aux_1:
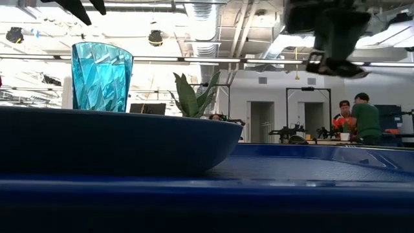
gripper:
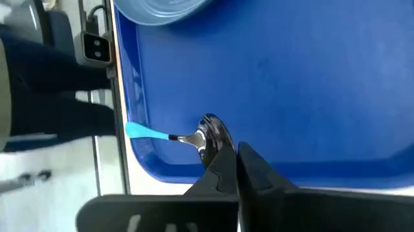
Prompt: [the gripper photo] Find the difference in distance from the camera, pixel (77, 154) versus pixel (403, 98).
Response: It's 1489 millimeters farther away.

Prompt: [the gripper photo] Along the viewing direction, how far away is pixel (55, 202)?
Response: Approximately 1857 millimeters.

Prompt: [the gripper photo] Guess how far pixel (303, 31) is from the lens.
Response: Somewhere near 210 millimeters.

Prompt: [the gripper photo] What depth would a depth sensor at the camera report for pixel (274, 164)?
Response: Its depth is about 228 millimeters.

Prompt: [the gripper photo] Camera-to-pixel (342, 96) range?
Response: 195 millimeters or so.

